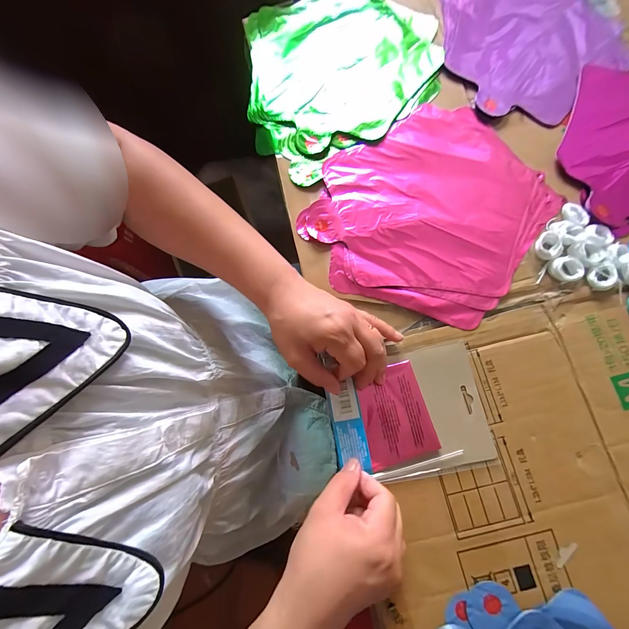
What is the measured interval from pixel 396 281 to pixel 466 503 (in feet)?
0.742

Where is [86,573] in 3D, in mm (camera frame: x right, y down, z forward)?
(-120, 136, 156)

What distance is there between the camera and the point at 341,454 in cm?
29.2

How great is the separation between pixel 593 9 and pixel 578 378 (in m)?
0.533

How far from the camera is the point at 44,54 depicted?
710 millimetres

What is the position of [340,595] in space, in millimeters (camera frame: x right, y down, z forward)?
(18, 194, 205)

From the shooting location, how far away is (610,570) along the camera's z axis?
266 millimetres

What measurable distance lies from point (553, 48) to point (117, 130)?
545 mm

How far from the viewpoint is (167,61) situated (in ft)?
2.365

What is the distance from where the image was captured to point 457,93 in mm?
380

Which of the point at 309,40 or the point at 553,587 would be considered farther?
the point at 309,40

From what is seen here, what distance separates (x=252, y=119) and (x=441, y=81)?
24.8 cm

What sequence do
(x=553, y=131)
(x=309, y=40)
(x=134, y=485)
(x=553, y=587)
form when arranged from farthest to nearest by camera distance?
1. (x=309, y=40)
2. (x=553, y=131)
3. (x=553, y=587)
4. (x=134, y=485)

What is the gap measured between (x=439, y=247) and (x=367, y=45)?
31.3 cm

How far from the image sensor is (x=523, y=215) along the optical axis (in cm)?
34.0

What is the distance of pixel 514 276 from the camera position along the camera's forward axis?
32.6cm

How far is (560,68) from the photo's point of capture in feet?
1.277

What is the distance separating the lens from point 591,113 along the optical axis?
14.79 inches

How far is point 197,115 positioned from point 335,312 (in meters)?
0.956

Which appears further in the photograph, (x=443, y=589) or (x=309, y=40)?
(x=309, y=40)

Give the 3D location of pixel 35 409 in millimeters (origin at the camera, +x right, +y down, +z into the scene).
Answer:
(-142, 48, 151)

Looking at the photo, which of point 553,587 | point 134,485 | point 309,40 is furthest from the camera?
point 309,40

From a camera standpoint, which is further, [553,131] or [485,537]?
[553,131]
